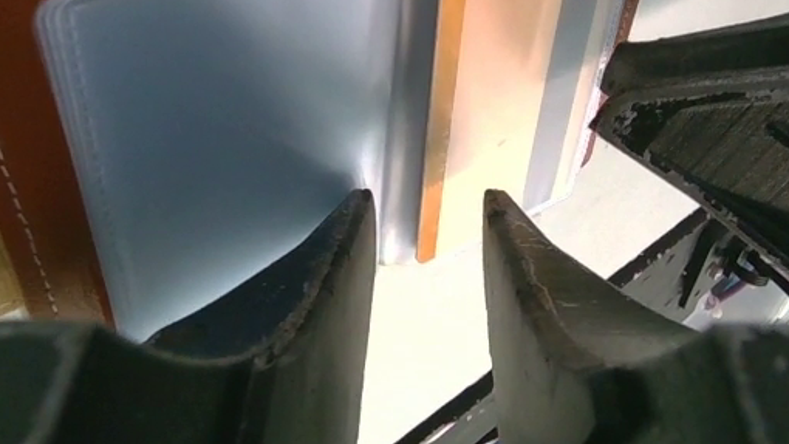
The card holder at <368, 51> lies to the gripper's left.
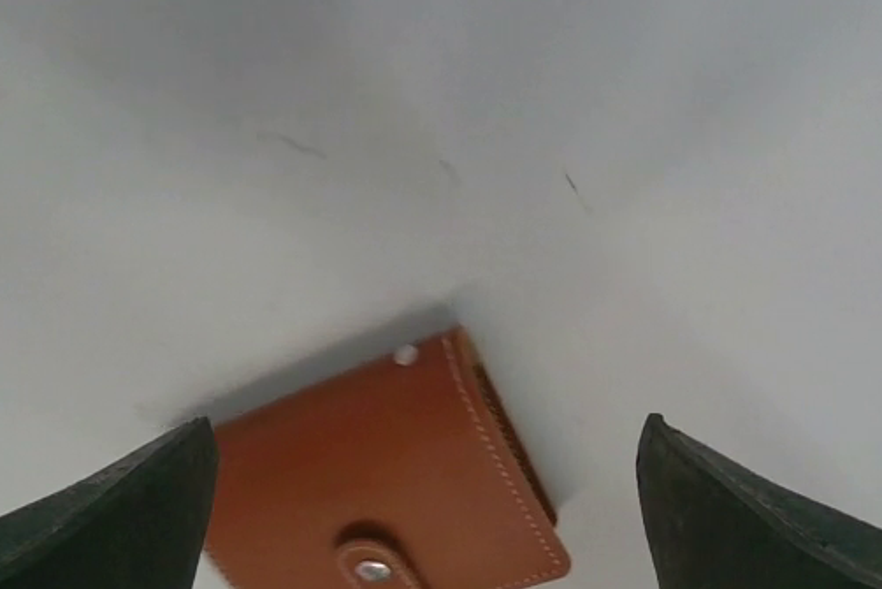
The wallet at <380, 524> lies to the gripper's left.
